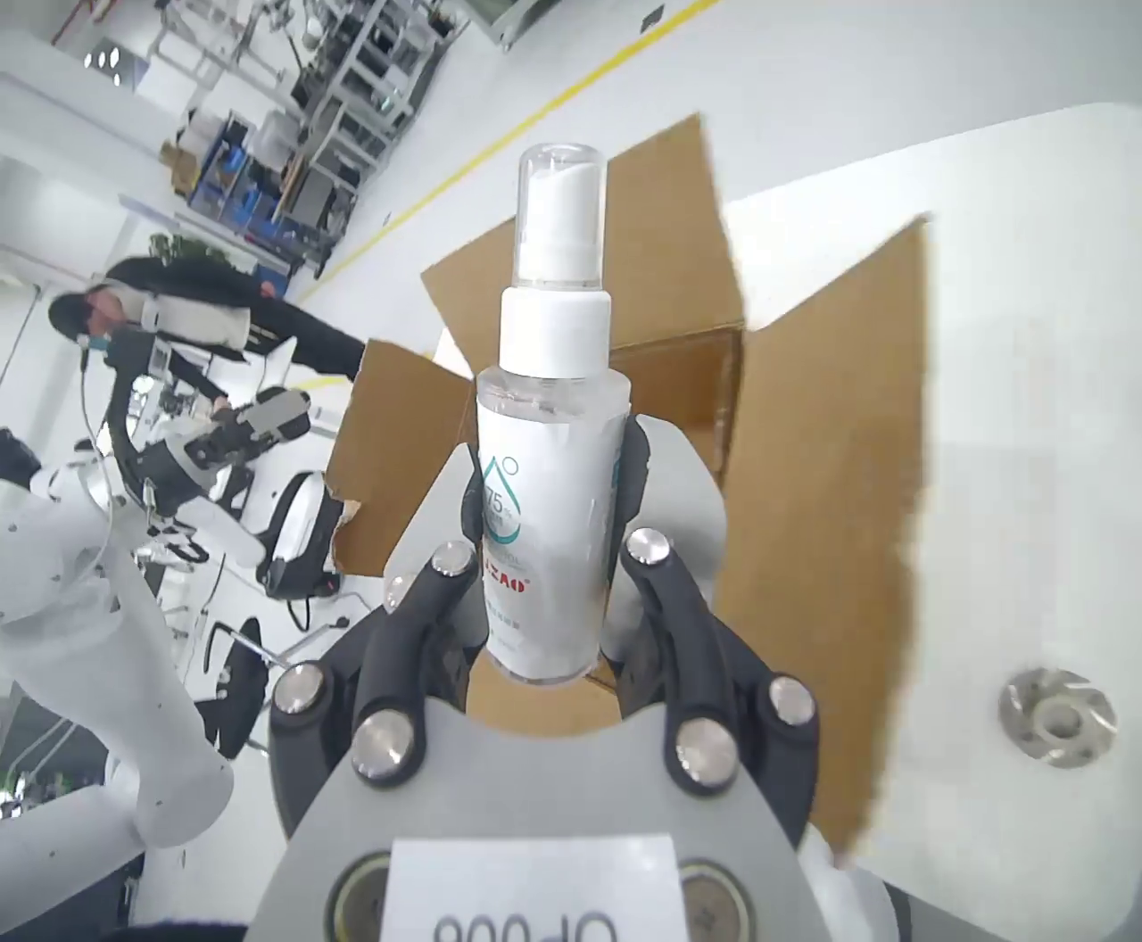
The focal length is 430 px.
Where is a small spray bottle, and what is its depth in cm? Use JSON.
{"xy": [553, 410], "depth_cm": 10.2}
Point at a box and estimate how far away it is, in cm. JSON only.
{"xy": [803, 413], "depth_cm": 19.2}
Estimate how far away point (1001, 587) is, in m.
0.256
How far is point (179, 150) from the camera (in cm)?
418.0
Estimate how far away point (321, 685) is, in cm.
6.7
